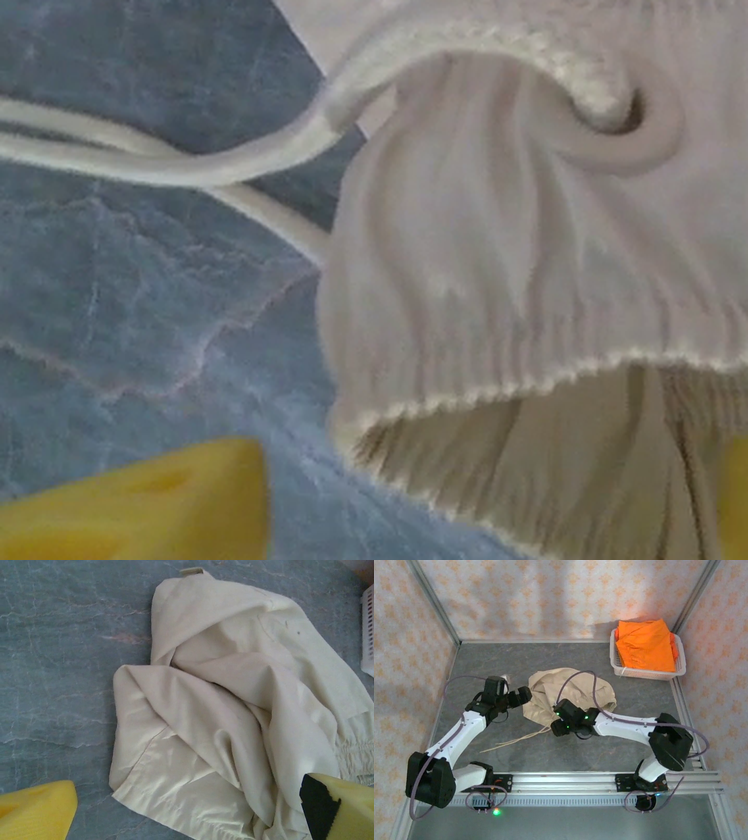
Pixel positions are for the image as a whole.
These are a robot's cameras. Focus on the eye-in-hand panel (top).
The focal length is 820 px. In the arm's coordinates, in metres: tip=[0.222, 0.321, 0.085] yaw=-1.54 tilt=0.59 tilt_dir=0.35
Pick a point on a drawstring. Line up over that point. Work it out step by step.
Drawstring: pixel (28, 123)
Where the gripper would land: (565, 386)
Error right in the image ≈ -0.121 m
Error up in the image ≈ 0.055 m
Image right, in the arm's axes = (cos(yaw), sin(yaw)) = (cos(-1.54), sin(-1.54)) = (0.031, -1.000)
Image up, in the arm's axes = (-sin(yaw), cos(yaw)) = (1.000, 0.031)
Move = error right × image right + error up × image up = -0.121 × (0.031, -1.000) + 0.055 × (1.000, 0.031) = (0.051, 0.123) m
New position = tip + move = (0.222, 0.321) + (0.051, 0.123) = (0.273, 0.444) m
Length of the move = √(0.051² + 0.123²) = 0.133 m
Lined up already (within 0.02 m)? 0.133 ≥ 0.02, so no
